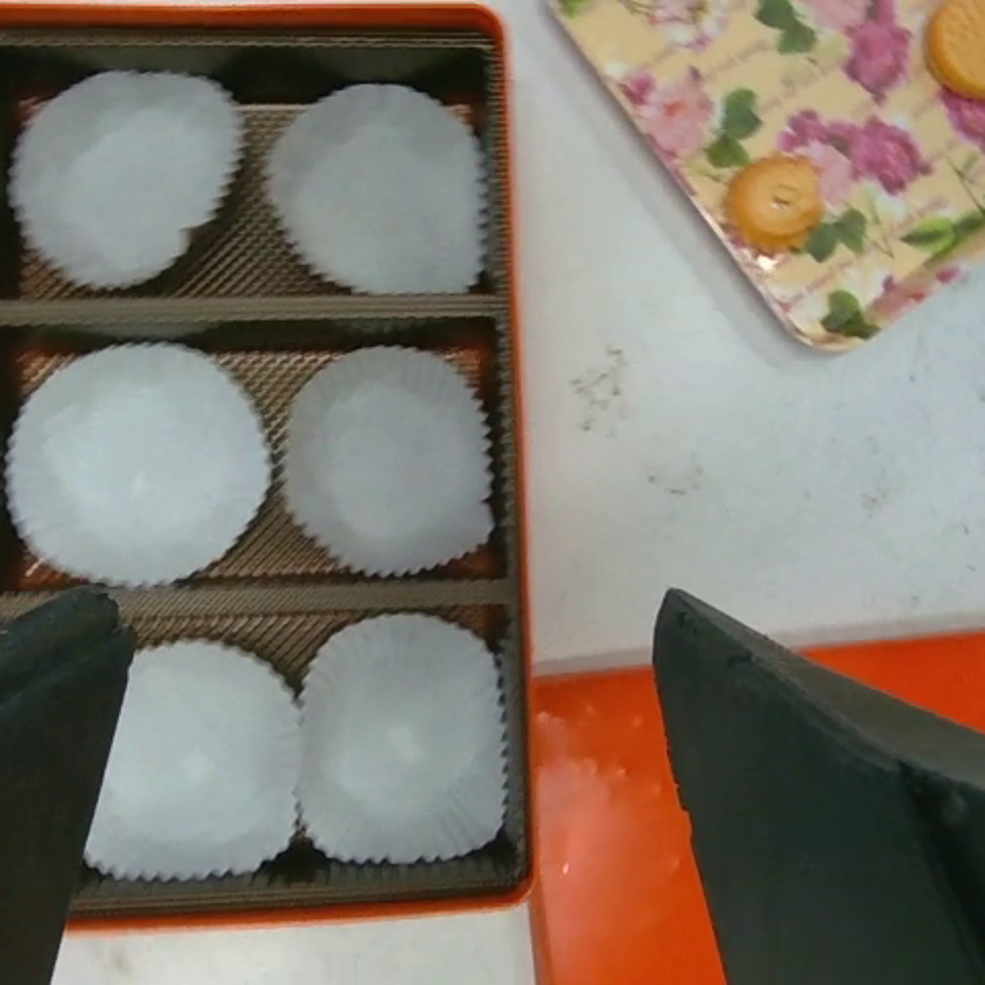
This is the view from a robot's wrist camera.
Operator: What is the depth gap between the gripper fingertips and the orange cookie at (981, 40), along the approach direction only?
Robot: About 315 millimeters
Operator: would 100 millimeters of forward travel leave the gripper short of the flowery tray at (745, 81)
Return a boolean.
Robot: True
Operator: State the lateral offset of the orange cookie at (981, 40) with respect to the gripper tips.
Robot: Right 247 millimeters
Operator: Which way is the flowery tray from the gripper, left or right?
Robot: Right
